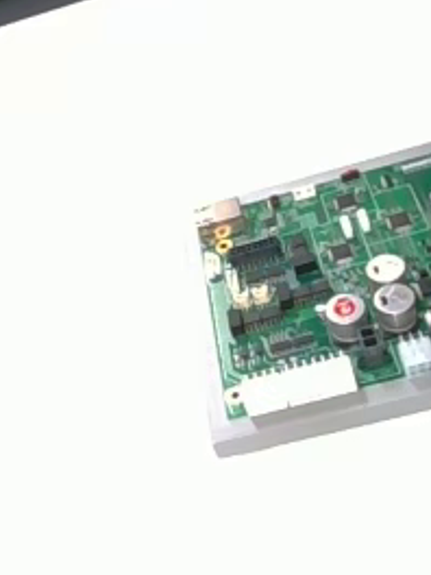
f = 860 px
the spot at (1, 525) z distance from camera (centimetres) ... 58
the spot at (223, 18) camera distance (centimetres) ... 94
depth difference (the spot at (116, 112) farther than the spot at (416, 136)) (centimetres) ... 15
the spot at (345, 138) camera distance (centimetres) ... 75
